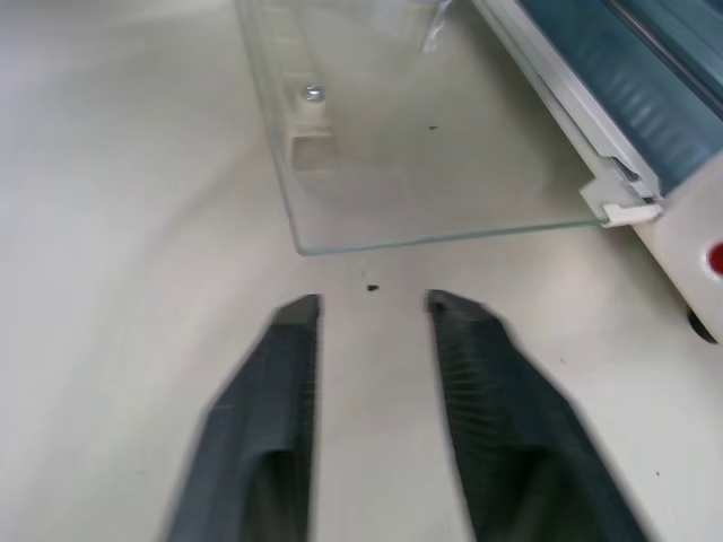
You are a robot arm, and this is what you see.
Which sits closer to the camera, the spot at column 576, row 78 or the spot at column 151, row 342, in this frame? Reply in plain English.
In this photo, of the spot at column 576, row 78 and the spot at column 151, row 342, the one closer to the camera is the spot at column 151, row 342.
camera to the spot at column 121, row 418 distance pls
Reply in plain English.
The distance between the lens and the spot at column 121, row 418 is 12.8 centimetres.
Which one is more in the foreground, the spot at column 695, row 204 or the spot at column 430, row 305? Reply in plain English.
Of the spot at column 695, row 204 and the spot at column 430, row 305, the lower depth value goes to the spot at column 430, row 305.
